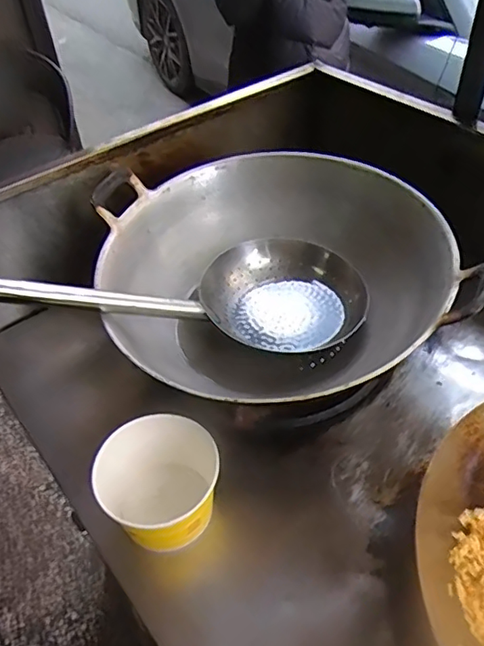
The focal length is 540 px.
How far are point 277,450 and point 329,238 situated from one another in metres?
0.270

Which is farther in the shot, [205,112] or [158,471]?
[205,112]

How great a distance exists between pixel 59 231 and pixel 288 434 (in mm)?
385

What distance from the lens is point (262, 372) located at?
2.206 feet

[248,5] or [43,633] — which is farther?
[248,5]

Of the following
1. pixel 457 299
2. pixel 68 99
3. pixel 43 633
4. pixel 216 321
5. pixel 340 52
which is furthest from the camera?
pixel 68 99

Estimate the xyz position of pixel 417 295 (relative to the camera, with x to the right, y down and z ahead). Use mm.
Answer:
(200, -31, 624)

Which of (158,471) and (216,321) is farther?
(216,321)

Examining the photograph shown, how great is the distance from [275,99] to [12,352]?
19.35 inches

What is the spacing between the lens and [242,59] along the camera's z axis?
1479mm

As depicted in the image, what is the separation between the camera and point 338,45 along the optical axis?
4.891ft

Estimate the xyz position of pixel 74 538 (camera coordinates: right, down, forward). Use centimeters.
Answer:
(-39.6, 50.8, 125.7)

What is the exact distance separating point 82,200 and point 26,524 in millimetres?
915

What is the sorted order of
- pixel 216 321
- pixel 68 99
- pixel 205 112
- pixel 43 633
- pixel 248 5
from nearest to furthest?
pixel 216 321 → pixel 205 112 → pixel 43 633 → pixel 248 5 → pixel 68 99

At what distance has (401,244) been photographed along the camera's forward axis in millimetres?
641

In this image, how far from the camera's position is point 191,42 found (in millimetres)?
2564

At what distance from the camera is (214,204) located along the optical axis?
28.61 inches

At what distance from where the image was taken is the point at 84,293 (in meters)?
0.556

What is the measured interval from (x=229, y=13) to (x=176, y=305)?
3.730 ft

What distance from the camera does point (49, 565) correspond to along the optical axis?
3.962ft

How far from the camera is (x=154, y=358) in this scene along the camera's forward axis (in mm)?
646

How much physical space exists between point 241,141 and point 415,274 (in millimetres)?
321

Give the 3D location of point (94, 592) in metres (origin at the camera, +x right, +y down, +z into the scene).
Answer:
(-0.325, 0.594, 1.170)
